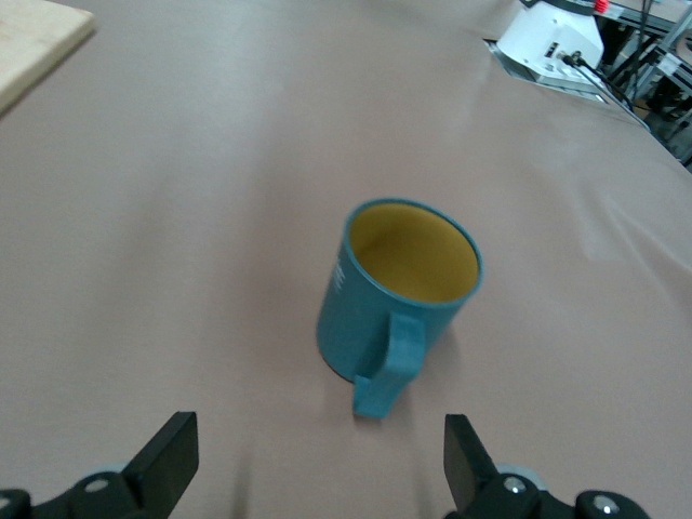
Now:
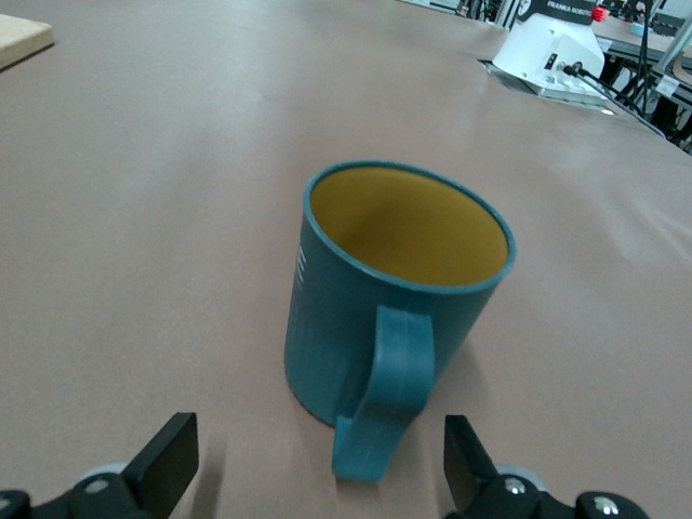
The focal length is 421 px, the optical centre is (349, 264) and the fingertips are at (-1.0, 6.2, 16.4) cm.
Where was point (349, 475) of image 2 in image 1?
[365, 413]
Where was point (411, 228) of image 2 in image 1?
[414, 245]
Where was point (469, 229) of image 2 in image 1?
[455, 251]
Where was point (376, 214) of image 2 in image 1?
[391, 234]
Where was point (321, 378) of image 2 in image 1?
[346, 351]
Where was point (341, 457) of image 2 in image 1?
[360, 402]
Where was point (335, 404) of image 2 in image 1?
[355, 368]
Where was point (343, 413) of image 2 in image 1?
[360, 374]
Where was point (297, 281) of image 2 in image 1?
[334, 286]
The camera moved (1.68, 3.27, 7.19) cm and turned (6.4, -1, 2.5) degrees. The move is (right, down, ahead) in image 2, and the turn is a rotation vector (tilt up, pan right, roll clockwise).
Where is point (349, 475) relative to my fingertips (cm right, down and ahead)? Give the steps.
Match in image 1: (365, 413)
Lens distortion: small
With the camera's turn undone = (365, 413) rotated by (-6.4, 1, -2.5) degrees = (381, 467)
Parallax in x = 381 - 349 = 32 px
Pixels from centre = 381 - 349 = 32 px
Depth = (focal length · move right - pixels from centre · move ahead) / parallax = (421 · 1.68 - 32 · 7.19) / 32 = (707.28 - 230.08) / 32 = 477.2 / 32 = 14.9 cm
Right of the camera = (x - centre x) · depth / focal length = (349 - 349) · 14.9 / 421 = 0.0 cm
Down from the camera = (y - centre y) · depth / focal length = (475 - 264) · 14.9 / 421 = 7.5 cm
Offset = (right, down, depth) - fingertips = (0.0, 7.5, 14.9) - (-1.0, 6.2, 16.4) = (1.0, 1.3, -1.5) cm
Between the fingers? maybe
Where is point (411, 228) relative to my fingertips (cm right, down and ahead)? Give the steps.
Match in image 1: (414, 245)
Lens distortion: small
With the camera's turn undone = (414, 245) rotated by (-6.4, 1, -2.5) degrees = (422, 289)
Parallax in y = 289 - 228 = 61 px
Pixels from centre = 289 - 264 = 25 px
Depth = (focal length · move down - pixels from centre · move ahead) / parallax = (421 · 3.27 - 25 · 7.19) / 61 = (1376.67 - 179.75) / 61 = 1196.92 / 61 = 19.6 cm
Right of the camera = (x - centre x) · depth / focal length = (411 - 349) · 19.6 / 421 = 2.9 cm
Down from the camera = (y - centre y) · depth / focal length = (228 - 264) · 19.6 / 421 = -1.7 cm
Offset = (right, down, depth) - fingertips = (2.9, -1.7, 19.6) - (-1.0, 6.2, 16.4) = (3.9, -7.9, 3.2) cm
Between the fingers? no
